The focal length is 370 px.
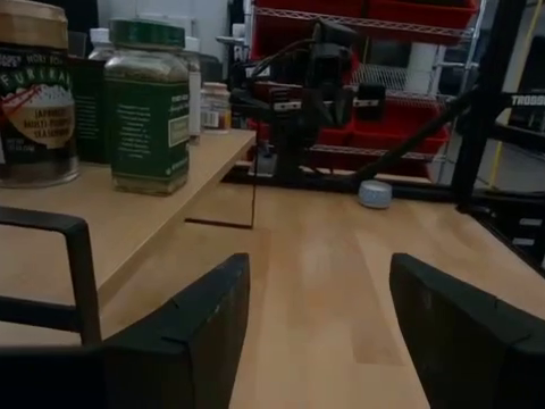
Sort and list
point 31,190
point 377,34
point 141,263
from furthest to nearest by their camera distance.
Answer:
point 377,34 > point 31,190 > point 141,263

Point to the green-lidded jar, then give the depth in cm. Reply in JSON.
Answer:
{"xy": [148, 103], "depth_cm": 22.8}

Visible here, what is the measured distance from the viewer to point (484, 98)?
663mm

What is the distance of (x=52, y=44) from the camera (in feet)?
0.747

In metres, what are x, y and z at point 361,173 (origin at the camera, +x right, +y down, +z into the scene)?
(0.181, -0.063, 0.738)

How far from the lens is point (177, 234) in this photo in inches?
20.60

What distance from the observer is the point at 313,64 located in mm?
583

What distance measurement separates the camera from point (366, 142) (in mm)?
1925

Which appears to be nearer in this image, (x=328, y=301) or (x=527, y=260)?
(x=328, y=301)

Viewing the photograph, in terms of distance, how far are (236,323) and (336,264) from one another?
0.405 metres

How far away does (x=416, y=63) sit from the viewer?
8.011ft

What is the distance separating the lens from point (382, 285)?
1.439 feet

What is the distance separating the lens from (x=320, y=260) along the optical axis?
48.4 cm

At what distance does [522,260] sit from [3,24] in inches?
25.21

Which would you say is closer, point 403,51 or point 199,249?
point 199,249

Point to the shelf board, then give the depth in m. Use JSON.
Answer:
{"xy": [97, 215], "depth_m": 0.216}

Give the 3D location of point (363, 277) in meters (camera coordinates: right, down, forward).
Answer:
(0.114, 0.091, 0.452)

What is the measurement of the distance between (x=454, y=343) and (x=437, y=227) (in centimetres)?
60.3

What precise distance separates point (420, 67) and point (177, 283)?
2520 mm
